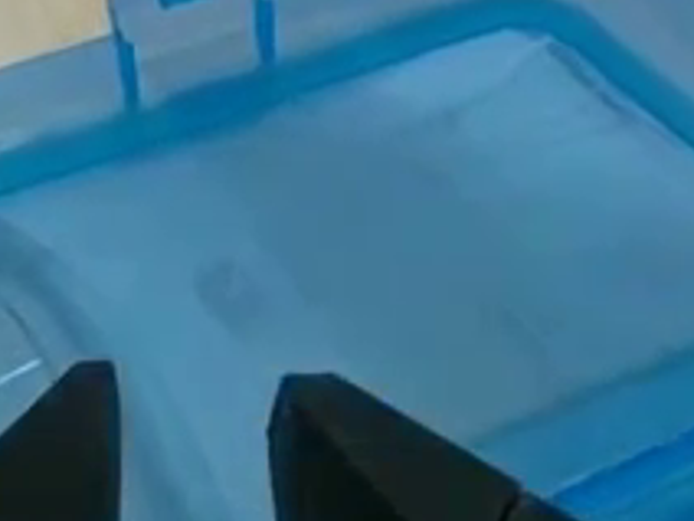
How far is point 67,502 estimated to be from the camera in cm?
7.1

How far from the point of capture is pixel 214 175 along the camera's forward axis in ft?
0.800

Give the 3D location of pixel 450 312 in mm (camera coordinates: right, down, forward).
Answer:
(20, 11, 234)

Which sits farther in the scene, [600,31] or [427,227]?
[600,31]

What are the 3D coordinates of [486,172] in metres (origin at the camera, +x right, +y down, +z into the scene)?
(0.030, -0.020, 0.257)

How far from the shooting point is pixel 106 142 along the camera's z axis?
0.242 meters

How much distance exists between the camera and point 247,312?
0.225 m

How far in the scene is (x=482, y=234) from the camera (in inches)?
9.75

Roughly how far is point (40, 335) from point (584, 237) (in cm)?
12.0

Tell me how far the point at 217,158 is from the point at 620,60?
4.12 inches

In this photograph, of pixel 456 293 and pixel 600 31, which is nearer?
pixel 456 293

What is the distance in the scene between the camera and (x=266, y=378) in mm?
218

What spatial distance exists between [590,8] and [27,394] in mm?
175

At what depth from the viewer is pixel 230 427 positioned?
0.689ft

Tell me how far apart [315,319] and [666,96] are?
0.353 ft

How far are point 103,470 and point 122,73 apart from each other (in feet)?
0.588

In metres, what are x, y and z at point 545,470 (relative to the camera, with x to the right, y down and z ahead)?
(0.036, 0.039, 0.218)

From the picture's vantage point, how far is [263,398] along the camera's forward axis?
0.215 m

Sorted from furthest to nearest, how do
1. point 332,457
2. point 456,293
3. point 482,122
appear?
point 482,122, point 456,293, point 332,457

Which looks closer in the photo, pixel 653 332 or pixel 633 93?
pixel 653 332

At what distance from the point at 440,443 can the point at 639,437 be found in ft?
0.480

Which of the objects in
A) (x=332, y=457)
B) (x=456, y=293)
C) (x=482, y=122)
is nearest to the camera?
(x=332, y=457)

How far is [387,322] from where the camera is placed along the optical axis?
23.0 centimetres
